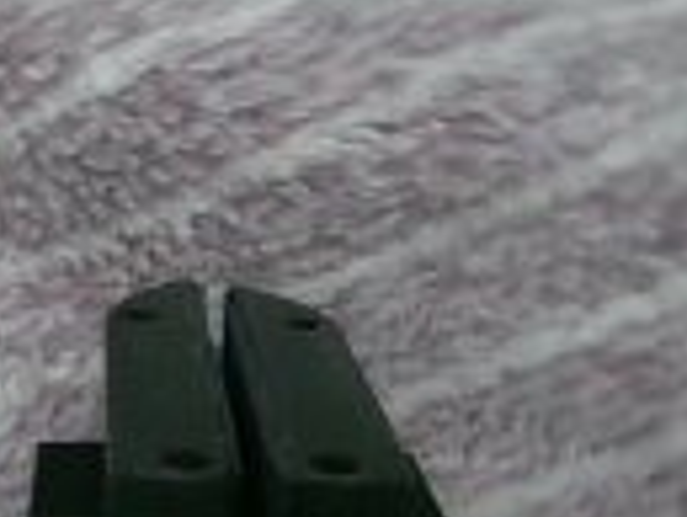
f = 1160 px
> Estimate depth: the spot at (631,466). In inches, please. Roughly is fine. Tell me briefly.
It's about 4 inches away.
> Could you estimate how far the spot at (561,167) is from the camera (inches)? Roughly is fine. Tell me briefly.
Depth: 5 inches.
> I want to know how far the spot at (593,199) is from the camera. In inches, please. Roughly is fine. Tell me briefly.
About 5 inches from the camera.
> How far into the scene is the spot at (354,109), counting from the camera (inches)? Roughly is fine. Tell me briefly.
I'd estimate 5 inches.
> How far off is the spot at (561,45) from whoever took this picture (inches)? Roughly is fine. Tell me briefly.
Approximately 5 inches.
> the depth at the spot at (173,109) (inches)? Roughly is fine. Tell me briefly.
The spot at (173,109) sits about 5 inches away.
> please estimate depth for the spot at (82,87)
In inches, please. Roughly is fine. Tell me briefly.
About 5 inches from the camera.
